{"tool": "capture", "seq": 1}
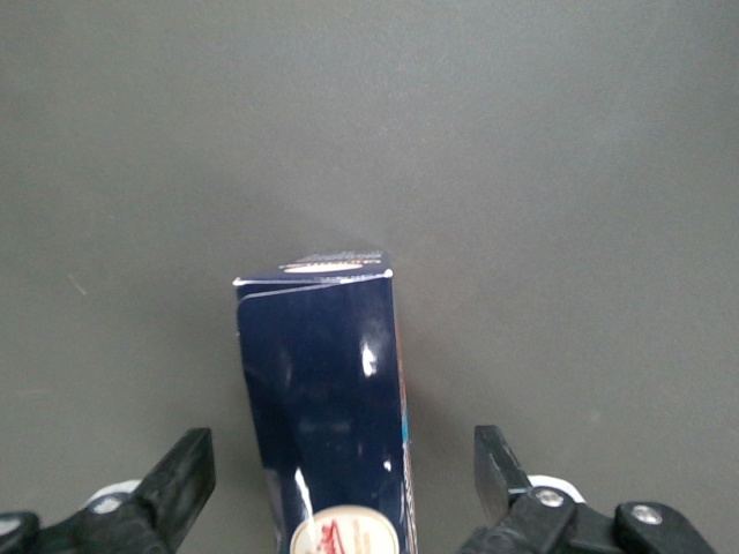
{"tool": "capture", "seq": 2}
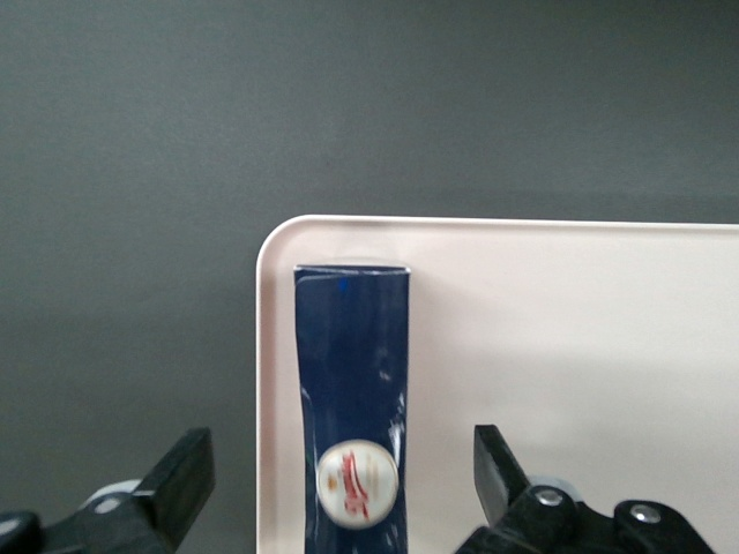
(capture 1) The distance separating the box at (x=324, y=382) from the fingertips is 2 inches.
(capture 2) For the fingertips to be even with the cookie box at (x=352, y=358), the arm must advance 2 inches.
